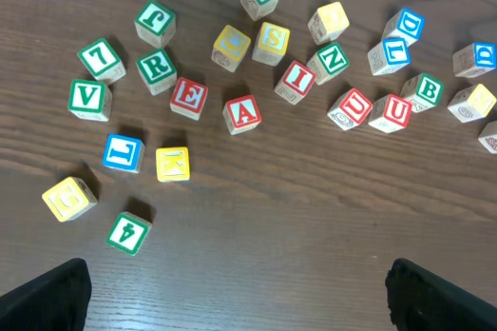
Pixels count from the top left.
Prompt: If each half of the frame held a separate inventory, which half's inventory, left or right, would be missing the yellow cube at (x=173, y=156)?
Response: Right.

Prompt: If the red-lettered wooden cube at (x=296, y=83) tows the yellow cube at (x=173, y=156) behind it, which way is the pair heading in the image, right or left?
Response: Right.

